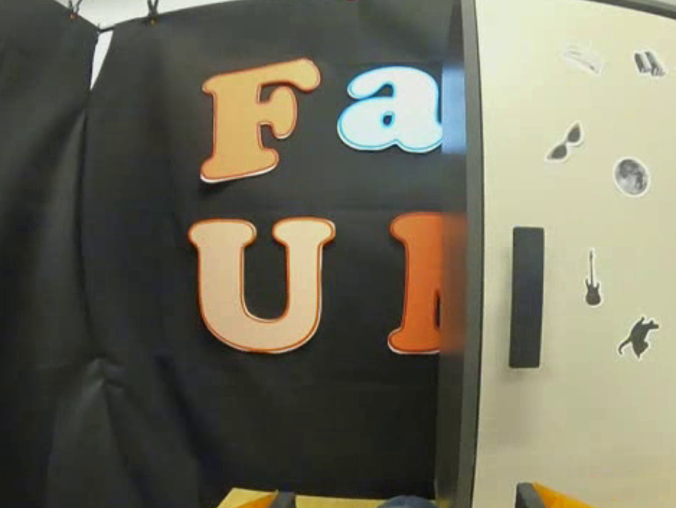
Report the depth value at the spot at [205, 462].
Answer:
I'd estimate 982 millimeters.
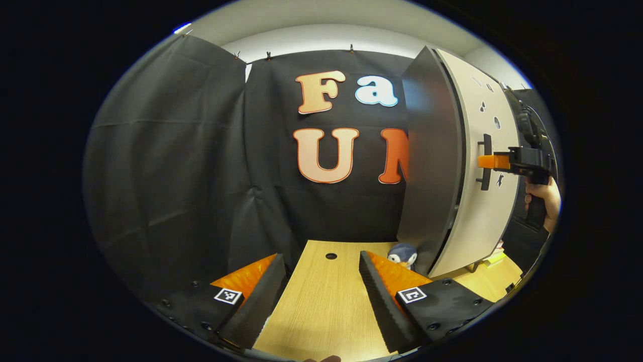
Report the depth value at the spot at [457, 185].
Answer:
I'd estimate 289 millimeters.
